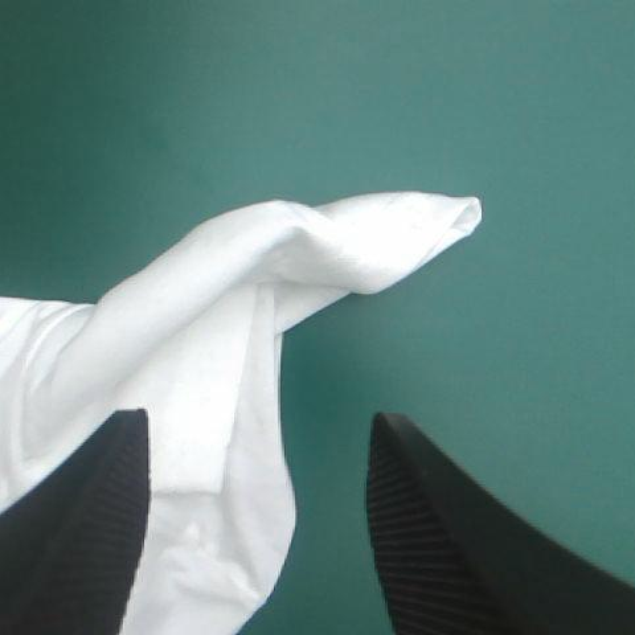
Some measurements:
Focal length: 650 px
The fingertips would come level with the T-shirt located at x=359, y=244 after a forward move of 11.3 centimeters.
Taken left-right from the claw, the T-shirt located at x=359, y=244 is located 3.6 centimeters to the right.
